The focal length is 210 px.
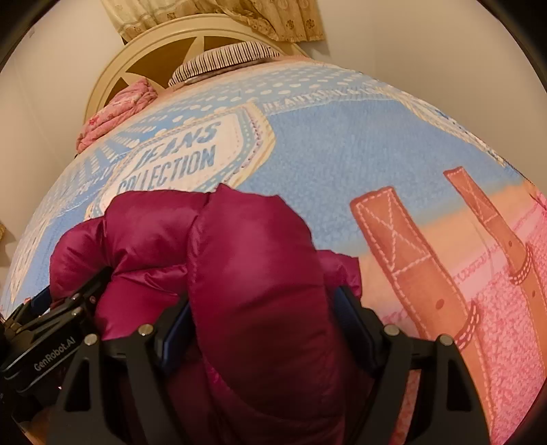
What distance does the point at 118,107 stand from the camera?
80.6cm

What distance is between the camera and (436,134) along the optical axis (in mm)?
214

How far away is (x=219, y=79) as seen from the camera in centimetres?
74.5

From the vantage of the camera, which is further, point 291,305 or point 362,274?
point 362,274

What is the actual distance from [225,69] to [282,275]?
1.251 meters

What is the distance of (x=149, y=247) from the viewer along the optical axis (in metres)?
0.122

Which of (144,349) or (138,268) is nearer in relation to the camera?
(144,349)

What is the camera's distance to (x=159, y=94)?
3.447 feet

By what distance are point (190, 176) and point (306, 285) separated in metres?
0.211

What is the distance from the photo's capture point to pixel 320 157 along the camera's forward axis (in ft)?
0.680

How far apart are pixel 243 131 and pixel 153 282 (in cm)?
25.3

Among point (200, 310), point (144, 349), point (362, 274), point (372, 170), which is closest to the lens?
point (144, 349)

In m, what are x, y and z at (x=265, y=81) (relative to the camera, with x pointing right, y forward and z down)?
(-0.012, 0.507, -0.461)

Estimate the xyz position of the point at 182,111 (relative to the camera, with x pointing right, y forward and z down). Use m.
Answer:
(-0.245, 0.480, -0.351)

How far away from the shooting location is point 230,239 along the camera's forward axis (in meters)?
0.088

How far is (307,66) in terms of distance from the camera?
25.20 inches

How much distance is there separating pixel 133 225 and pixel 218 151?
17.4 centimetres
